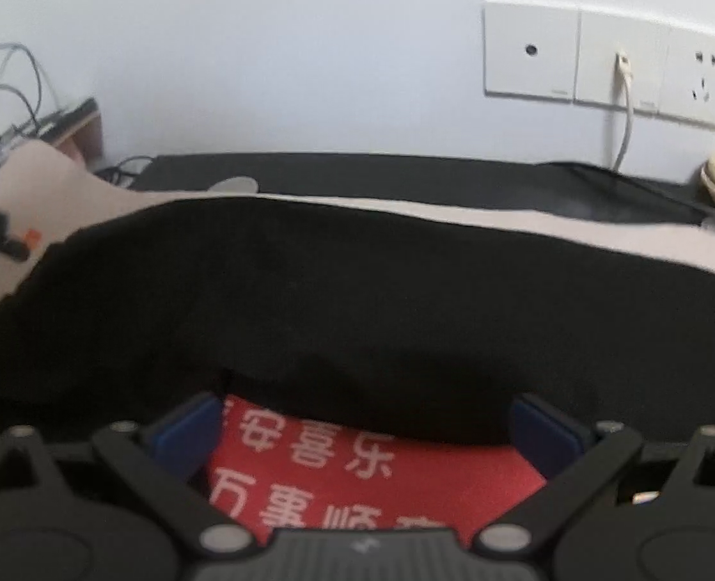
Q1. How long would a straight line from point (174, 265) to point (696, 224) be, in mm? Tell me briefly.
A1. The estimated distance from point (696, 224) to point (174, 265) is 437 mm.

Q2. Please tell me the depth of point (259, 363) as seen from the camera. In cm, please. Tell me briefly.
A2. From the lens, point (259, 363) is about 28.2 cm away.

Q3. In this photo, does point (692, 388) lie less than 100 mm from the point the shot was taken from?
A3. no

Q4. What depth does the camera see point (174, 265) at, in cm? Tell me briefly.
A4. The camera sees point (174, 265) at a depth of 35.6 cm.

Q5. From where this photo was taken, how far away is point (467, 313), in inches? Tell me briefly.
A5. Point (467, 313) appears at a camera distance of 11.2 in.

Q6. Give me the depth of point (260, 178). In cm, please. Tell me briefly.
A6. The z-distance from the camera to point (260, 178) is 44.9 cm.

